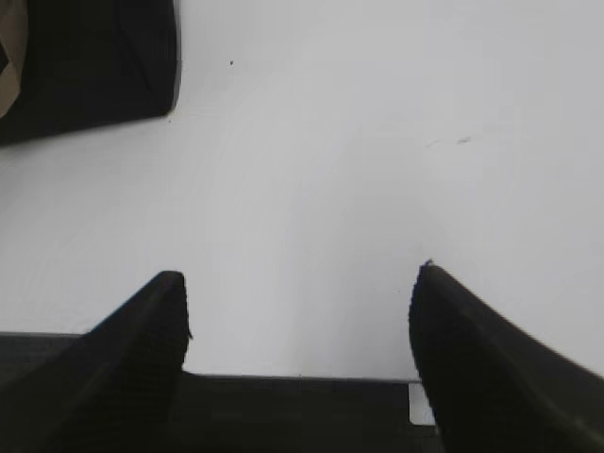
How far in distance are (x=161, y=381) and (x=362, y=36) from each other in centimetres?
37.0

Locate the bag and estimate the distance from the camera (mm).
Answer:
(90,60), 338 mm

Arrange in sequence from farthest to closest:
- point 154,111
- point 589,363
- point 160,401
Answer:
point 154,111, point 589,363, point 160,401

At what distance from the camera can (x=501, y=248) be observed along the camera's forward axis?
32.2 cm

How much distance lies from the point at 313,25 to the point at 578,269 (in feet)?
0.95

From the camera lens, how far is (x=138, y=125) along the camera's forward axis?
0.39 meters

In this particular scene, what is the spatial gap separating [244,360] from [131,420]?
8.95 inches

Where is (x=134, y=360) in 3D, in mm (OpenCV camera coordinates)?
(-31, 28, 87)

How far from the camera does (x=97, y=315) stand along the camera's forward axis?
1.064 ft

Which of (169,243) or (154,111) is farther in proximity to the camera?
(154,111)

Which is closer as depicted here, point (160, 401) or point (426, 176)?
point (160, 401)

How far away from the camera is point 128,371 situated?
0.08 metres

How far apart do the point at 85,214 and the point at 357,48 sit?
0.859 feet

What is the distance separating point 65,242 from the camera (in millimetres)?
350

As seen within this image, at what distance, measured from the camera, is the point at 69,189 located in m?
0.37

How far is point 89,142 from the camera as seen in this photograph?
0.39m

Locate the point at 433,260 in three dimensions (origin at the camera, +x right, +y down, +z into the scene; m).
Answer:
(0.090, 0.035, 0.322)

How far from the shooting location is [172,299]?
4.18 inches
